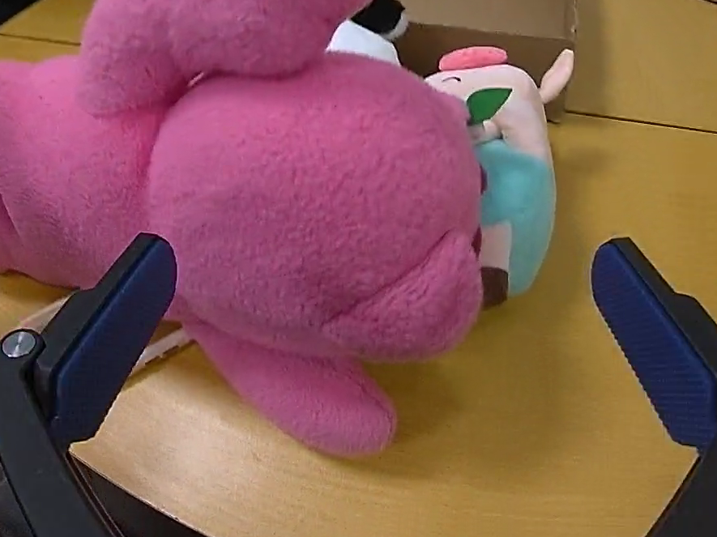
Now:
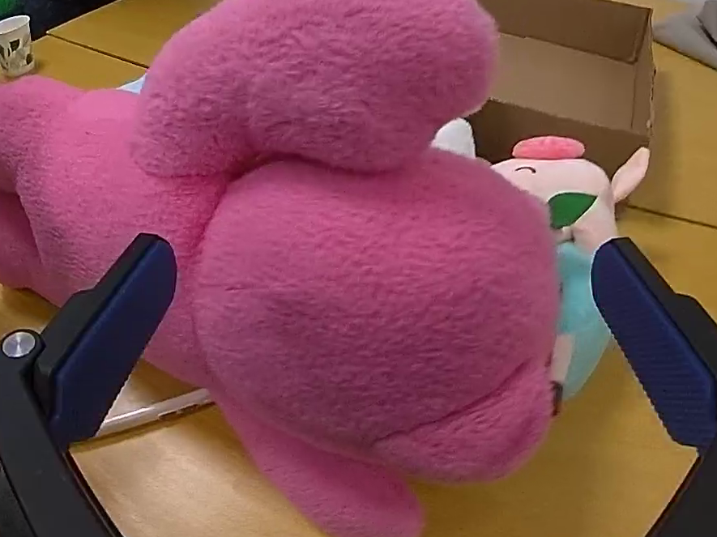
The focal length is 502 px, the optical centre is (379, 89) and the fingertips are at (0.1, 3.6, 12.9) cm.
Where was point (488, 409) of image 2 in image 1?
[415, 279]
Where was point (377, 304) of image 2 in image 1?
[296, 187]
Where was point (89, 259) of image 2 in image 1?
[56, 212]
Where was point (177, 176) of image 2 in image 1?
[120, 112]
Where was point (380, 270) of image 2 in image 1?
[294, 156]
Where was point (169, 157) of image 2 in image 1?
[111, 96]
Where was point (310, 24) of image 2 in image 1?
out of view
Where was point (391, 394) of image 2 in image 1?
[324, 272]
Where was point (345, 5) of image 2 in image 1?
out of view
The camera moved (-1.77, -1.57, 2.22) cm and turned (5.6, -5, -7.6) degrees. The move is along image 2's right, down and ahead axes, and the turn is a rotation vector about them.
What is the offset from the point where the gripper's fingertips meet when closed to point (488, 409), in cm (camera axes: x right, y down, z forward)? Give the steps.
Same point in image 1: (415, 279)
Lens distortion: too large to triangulate
Depth by eye ≈ 12.4 cm
Right of the camera ≈ 3.2 cm
Down from the camera ≈ 9.5 cm
From the fingertips = (right, down, depth) - fingertips = (3.2, 9.5, 12.4) - (0.1, 3.6, 12.9) = (3.1, 5.9, -0.5) cm
Would the fingertips close on that exact spot? no
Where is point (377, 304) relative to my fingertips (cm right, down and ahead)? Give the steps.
Same point in image 1: (296, 187)
Lens distortion: too large to triangulate
Depth by eye ≈ 12.8 cm
Right of the camera ≈ -0.1 cm
Down from the camera ≈ 5.9 cm
From the fingertips = (right, down, depth) - fingertips = (-0.1, 5.9, 12.8) - (0.1, 3.6, 12.9) = (-0.2, 2.3, -0.1) cm
Would the fingertips close on that exact spot? no
